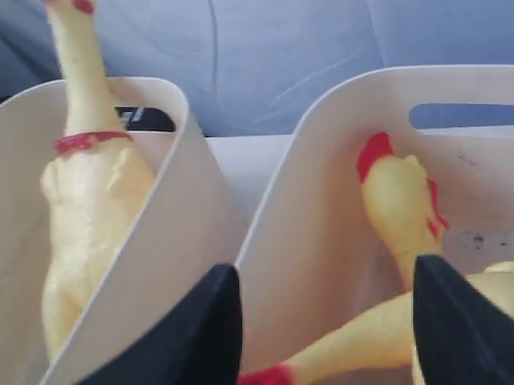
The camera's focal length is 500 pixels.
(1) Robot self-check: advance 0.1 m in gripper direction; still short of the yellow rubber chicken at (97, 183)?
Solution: Yes.
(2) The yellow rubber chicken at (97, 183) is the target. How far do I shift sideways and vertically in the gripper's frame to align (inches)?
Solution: The gripper should go 6 in left and 2 in down.
